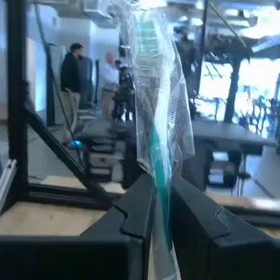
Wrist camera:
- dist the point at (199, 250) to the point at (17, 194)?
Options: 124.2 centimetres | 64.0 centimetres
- 64.0 centimetres
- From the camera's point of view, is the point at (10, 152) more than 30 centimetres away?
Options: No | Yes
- Yes
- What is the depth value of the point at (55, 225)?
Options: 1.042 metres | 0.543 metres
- 0.543 metres
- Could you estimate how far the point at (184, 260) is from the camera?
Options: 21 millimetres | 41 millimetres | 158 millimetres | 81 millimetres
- 81 millimetres
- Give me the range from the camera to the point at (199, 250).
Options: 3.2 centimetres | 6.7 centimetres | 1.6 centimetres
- 6.7 centimetres
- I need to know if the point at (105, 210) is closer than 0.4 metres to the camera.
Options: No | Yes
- No
